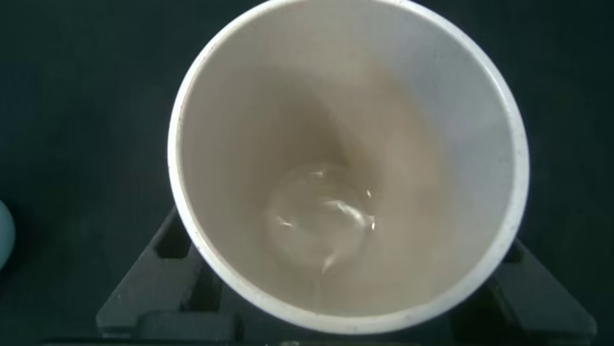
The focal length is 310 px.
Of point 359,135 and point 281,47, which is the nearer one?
point 281,47

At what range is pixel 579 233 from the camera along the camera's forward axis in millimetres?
178

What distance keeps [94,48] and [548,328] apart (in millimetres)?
289

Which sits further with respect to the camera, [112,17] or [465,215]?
[112,17]

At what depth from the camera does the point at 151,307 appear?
0.067 metres

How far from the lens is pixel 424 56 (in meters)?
0.085

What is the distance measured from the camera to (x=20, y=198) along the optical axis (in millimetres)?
191

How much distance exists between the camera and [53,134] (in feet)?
0.671

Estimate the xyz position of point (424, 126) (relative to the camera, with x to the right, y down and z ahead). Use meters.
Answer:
(0.039, -0.016, 0.101)

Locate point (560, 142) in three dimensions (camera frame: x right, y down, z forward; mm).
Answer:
(163, -21, 196)

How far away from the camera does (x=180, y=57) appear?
0.223 metres

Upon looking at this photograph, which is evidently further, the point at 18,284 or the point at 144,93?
the point at 144,93

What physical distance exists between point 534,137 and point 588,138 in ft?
0.112

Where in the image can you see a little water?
(321, 216)

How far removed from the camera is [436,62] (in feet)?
0.277

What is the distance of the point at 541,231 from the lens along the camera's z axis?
0.179 meters

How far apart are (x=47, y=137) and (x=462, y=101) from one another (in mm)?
244

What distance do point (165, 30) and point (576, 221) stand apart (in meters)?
0.299
